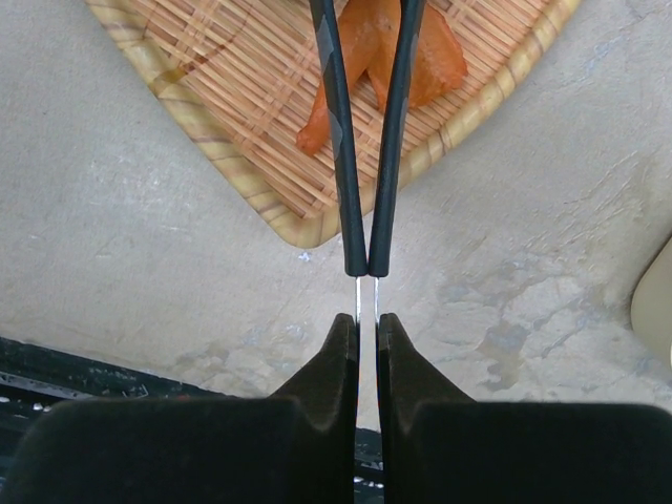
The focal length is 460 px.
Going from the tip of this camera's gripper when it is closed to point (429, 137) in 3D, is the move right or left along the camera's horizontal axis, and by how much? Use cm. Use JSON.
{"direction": "right", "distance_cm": 2.7}

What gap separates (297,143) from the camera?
0.18m

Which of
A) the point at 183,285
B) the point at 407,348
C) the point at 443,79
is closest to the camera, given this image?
the point at 407,348

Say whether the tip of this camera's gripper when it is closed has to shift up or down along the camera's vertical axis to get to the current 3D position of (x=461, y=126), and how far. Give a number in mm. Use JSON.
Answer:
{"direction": "up", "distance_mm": 78}

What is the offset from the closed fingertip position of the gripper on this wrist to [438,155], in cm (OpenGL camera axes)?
(3.0, 6.7, -3.3)

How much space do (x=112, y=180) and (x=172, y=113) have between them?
2.58 inches

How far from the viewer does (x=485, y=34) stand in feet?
0.58

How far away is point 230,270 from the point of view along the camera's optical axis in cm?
23.5

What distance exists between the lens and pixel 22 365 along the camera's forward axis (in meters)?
0.26

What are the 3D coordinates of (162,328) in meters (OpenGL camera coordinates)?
(-0.091, -0.040, -0.248)

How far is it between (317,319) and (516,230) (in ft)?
0.37

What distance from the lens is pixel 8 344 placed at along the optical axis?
253 millimetres

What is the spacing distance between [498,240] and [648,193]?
7.9cm

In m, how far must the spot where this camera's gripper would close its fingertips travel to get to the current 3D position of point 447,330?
0.11

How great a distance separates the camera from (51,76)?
0.654 feet

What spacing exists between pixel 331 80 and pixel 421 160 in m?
0.07

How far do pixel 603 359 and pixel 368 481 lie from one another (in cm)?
21.7

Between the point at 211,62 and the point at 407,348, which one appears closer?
the point at 407,348

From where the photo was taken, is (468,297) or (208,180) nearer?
(208,180)

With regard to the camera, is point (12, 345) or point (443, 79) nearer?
point (443, 79)

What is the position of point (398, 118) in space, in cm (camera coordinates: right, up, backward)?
(1.8, 3.7, -12.6)

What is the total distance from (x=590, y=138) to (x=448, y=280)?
0.319 feet

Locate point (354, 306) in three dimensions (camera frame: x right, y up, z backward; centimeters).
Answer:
(1.0, -2.9, -24.3)

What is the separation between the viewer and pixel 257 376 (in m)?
0.26

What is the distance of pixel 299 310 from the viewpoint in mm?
244

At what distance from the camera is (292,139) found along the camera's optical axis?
0.604ft

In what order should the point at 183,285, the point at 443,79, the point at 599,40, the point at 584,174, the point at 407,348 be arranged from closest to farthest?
the point at 407,348 < the point at 443,79 < the point at 599,40 < the point at 584,174 < the point at 183,285
